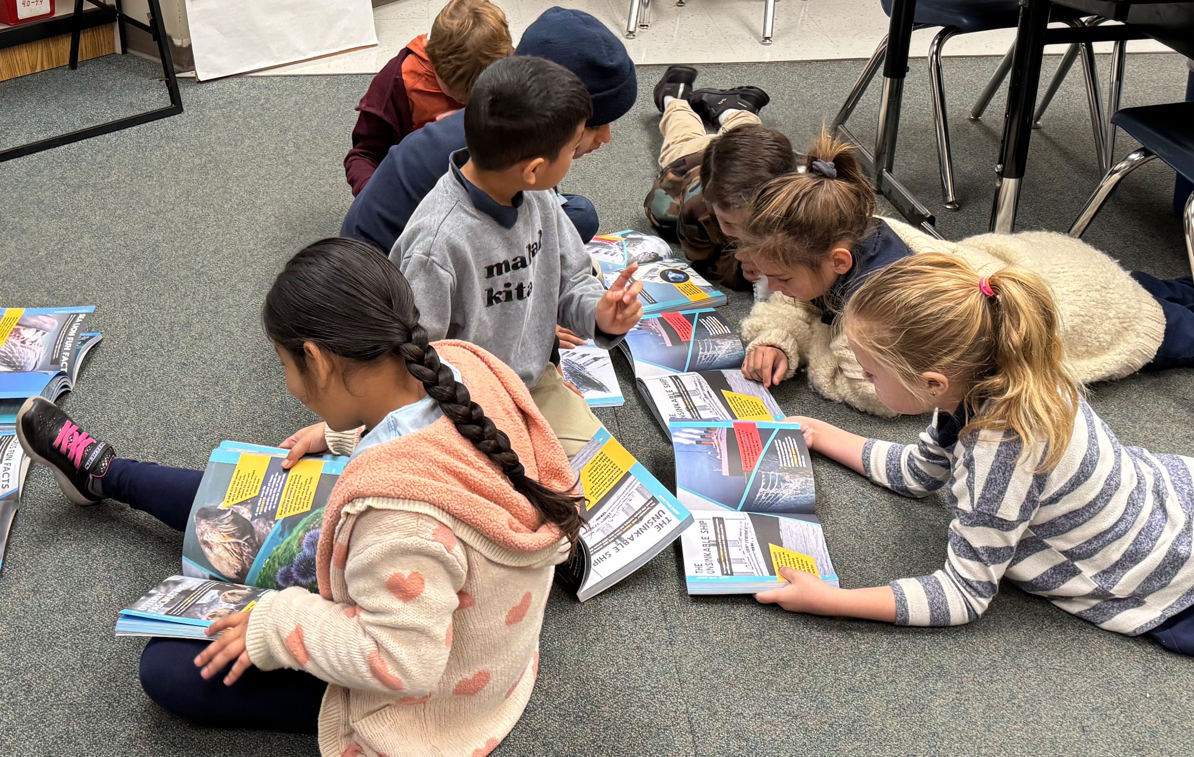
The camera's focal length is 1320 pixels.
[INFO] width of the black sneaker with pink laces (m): 0.08
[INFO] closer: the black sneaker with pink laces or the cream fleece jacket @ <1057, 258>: black sneaker with pink laces
